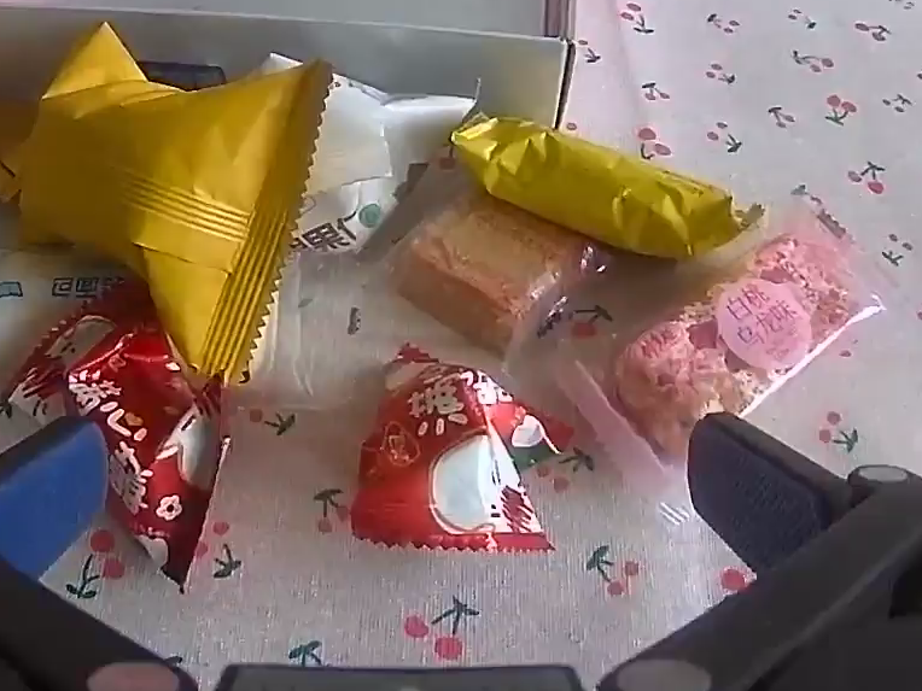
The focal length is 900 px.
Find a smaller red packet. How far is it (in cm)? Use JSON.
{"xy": [435, 462], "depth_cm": 18.1}
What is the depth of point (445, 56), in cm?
26.9
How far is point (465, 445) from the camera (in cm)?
18.2
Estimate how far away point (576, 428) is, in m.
0.224
